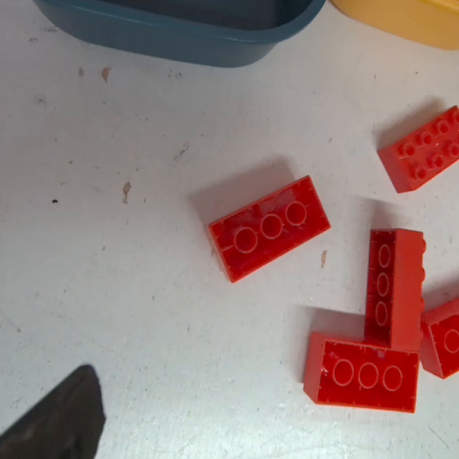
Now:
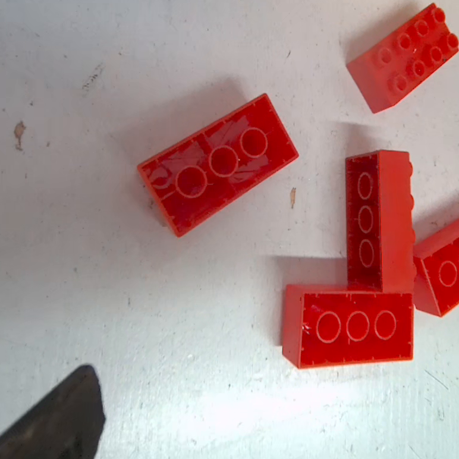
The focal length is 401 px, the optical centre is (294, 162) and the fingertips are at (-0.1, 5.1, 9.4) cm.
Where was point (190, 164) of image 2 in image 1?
[245, 226]
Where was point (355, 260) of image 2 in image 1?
[371, 318]
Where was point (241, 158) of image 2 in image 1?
[285, 224]
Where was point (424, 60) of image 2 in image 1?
[443, 154]
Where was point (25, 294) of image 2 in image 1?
[116, 312]
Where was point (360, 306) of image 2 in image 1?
[371, 358]
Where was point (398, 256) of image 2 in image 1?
[407, 320]
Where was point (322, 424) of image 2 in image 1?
[332, 458]
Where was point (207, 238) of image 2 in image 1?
[252, 284]
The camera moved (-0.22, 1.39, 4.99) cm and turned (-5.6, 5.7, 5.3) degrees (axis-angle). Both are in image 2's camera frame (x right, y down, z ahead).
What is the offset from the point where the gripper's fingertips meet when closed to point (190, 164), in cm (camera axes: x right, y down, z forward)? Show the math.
In image 1: (245, 226)
Lens distortion: small, but non-square pixels can throw off triangulation
Depth ≈ 16.7 cm
Right of the camera = (x − centre x) × depth / focal length = (190 − 294) × 16.7 / 401 = -4.3 cm
Down from the camera = (y − centre y) × depth / focal length = (164 − 162) × 16.7 / 401 = 0.1 cm
Offset = (right, down, depth) − fingertips = (-4.3, 0.1, 16.7) − (-0.1, 5.1, 9.4) = (-4.2, -5.0, 7.3) cm
Would closing now pinch that exact spot? no
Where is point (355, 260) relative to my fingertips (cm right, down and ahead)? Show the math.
In image 1: (371, 318)
Lens distortion: small
Without the rotation = (371, 318) rotated by (5.6, -5.7, -5.3) degrees = (340, 267)
Parallax in x = 340 − 355 = -15 px
Pixels from centre = 340 − 294 = 46 px
Depth = (focal length × move right − pixels from centre × move ahead) / parallax = (401 × (-0.22) − 46 × 4.99) / (-15) = (-88.22 − 229.54) / (-15) = -317.76 / (-15) = 21.2 cm
Right of the camera ≈ 3.2 cm
Down from the camera ≈ 4.9 cm
Offset = (right, down, depth) − fingertips = (3.2, 4.9, 21.2) − (-0.1, 5.1, 9.4) = (3.3, -0.2, 11.8) cm
Would closing now pinch that exact spot? no
